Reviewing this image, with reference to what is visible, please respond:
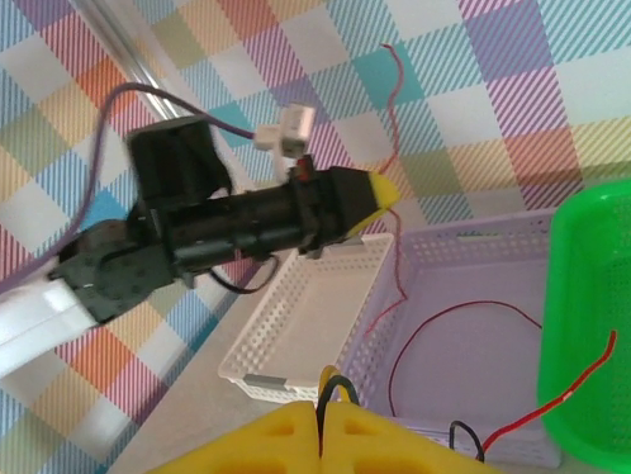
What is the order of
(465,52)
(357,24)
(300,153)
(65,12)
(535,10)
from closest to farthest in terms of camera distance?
(300,153) < (535,10) < (465,52) < (357,24) < (65,12)

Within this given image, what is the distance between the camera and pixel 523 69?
62.8 cm

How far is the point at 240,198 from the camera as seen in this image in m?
0.407

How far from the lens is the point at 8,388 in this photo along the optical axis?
29.93 inches

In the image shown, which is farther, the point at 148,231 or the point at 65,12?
the point at 65,12

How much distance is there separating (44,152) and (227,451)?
88.4 cm

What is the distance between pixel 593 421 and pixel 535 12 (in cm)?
45.4

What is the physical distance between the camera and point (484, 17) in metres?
0.606

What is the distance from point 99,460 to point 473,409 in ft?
2.168

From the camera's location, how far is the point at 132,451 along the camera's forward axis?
32.73 inches

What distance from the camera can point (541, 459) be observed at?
0.490 m

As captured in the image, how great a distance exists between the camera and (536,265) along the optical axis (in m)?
0.710

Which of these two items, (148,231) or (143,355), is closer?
(148,231)

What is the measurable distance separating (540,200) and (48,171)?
2.588ft

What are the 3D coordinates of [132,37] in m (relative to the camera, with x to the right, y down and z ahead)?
(-0.338, -0.368, 0.914)

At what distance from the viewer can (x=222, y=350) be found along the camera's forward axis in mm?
930

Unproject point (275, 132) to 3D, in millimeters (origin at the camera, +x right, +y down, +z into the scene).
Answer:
(-35, -90, 432)

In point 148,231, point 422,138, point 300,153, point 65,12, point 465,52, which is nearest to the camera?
point 148,231

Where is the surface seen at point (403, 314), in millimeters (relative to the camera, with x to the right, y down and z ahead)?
(134, 119, 756)

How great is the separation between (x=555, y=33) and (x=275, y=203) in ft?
1.367

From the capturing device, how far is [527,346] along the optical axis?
0.616 m

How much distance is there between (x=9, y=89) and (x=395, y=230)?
27.21 inches

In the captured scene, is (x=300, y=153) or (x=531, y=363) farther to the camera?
(x=531, y=363)
